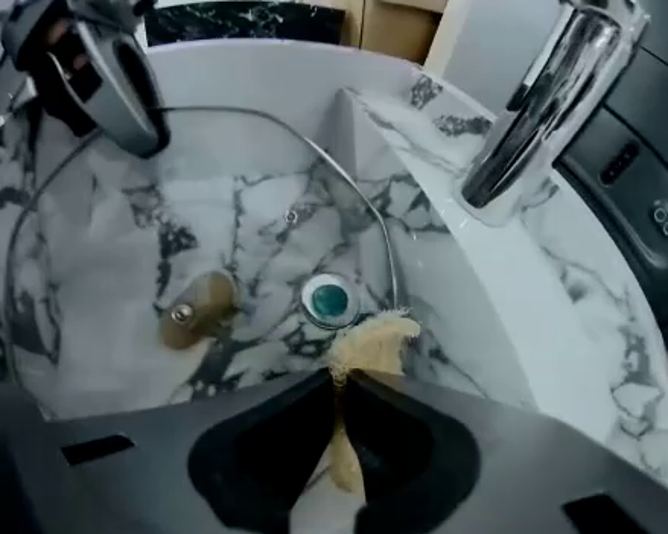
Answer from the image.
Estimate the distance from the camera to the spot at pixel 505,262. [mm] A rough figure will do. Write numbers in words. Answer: One hundred fifteen millimetres
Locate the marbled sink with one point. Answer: 501,306
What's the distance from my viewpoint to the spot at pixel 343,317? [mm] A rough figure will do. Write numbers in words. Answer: Two hundred twenty millimetres
